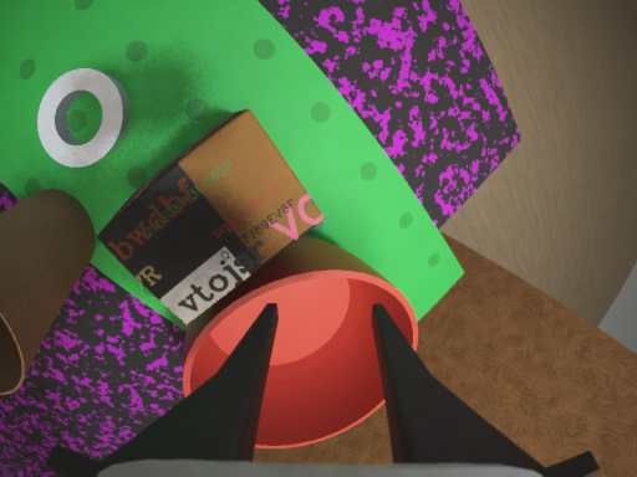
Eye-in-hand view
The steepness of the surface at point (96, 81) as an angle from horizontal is 0 degrees.
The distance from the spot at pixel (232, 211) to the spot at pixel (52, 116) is 129 mm.
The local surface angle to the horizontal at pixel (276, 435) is 89 degrees.
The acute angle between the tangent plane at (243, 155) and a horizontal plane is 0 degrees.
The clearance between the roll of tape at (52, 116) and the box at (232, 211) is 29 mm.
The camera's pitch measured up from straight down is 29 degrees.
